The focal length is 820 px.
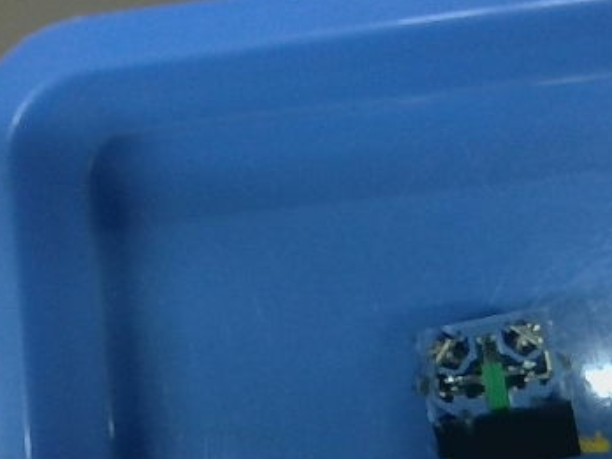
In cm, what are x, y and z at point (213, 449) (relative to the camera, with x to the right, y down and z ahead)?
(-2.6, 6.1, 22.3)

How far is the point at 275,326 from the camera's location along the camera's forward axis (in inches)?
8.88

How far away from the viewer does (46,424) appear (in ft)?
0.66

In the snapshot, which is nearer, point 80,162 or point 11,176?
point 11,176

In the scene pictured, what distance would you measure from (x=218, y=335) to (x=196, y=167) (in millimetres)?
48

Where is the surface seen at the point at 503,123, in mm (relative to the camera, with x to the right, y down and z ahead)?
(54, -29, 228)

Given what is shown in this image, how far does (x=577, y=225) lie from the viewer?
0.732ft

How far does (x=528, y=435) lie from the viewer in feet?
0.62

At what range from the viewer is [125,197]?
9.11 inches

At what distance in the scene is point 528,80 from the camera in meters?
0.23

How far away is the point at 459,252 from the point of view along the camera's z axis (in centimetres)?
22.4

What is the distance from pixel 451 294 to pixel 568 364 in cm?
3.7

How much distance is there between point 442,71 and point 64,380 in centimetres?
12.9

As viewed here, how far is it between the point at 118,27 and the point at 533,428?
0.14 m

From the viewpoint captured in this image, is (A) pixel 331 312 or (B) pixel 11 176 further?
(A) pixel 331 312

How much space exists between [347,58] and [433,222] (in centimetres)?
5.0

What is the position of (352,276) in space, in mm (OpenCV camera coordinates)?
(13, 13, 226)

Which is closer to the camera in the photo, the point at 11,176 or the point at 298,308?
the point at 11,176

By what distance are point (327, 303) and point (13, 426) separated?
0.09 meters

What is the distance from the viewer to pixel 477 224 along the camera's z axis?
22.5 cm

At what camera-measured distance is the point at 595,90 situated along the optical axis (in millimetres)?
227
